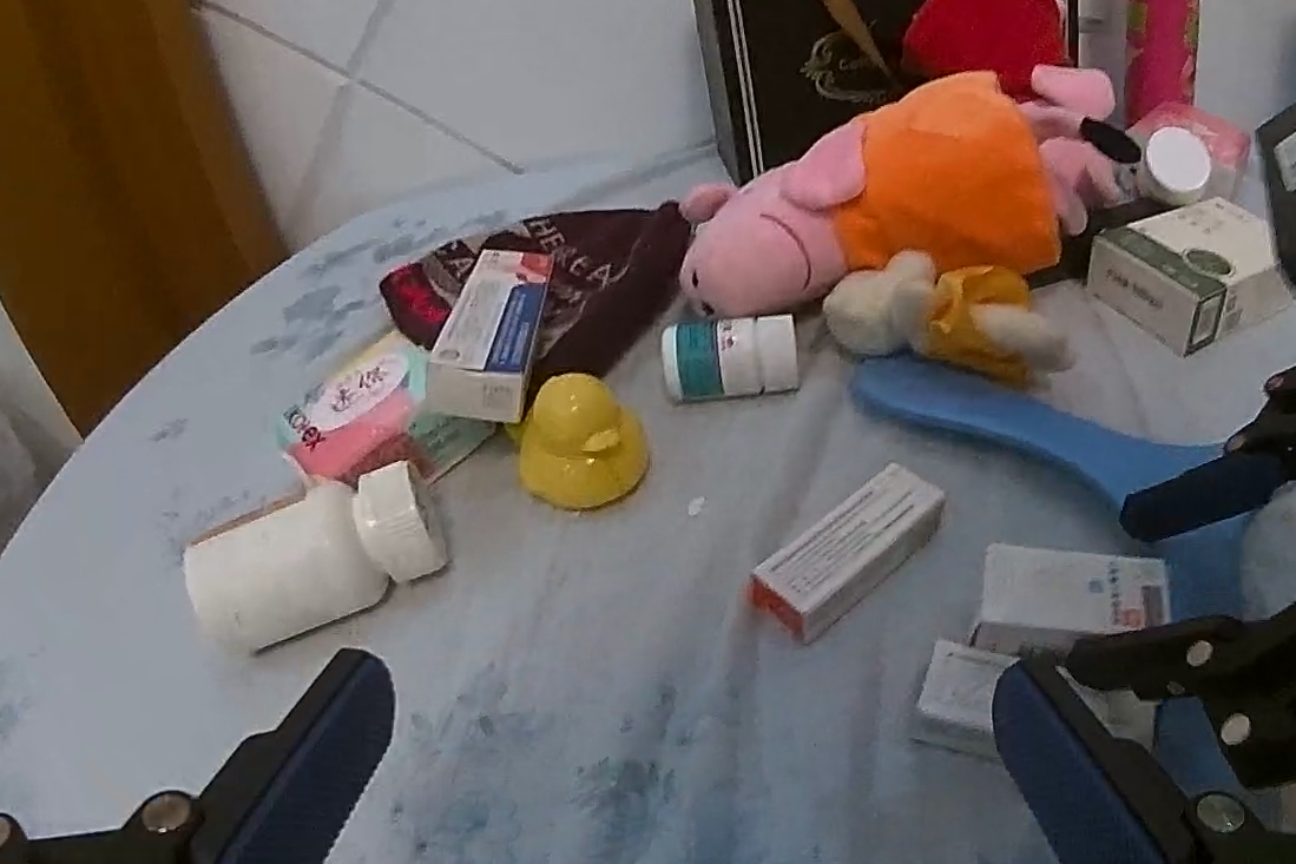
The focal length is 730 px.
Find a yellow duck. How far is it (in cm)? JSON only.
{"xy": [583, 443], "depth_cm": 26.7}
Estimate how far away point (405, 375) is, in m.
0.305
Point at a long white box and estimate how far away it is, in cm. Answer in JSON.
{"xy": [848, 555], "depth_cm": 22.9}
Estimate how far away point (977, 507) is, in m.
0.252
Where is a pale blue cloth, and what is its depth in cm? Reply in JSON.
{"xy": [571, 832], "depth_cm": 18.7}
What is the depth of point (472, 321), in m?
0.300
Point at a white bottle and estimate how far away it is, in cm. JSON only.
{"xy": [288, 561], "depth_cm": 23.4}
